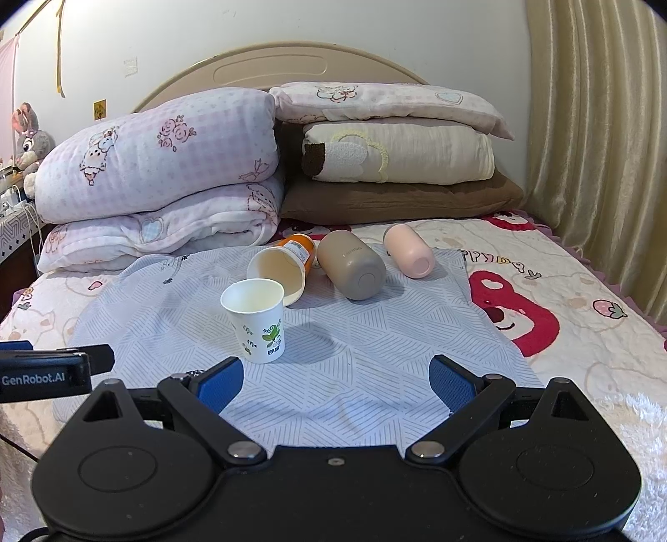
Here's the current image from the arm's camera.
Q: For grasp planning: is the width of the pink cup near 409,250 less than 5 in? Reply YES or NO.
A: YES
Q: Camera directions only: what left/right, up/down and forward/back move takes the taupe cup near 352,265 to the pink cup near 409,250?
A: Right: 3.7 in / up: 1.1 in / forward: 2.3 in
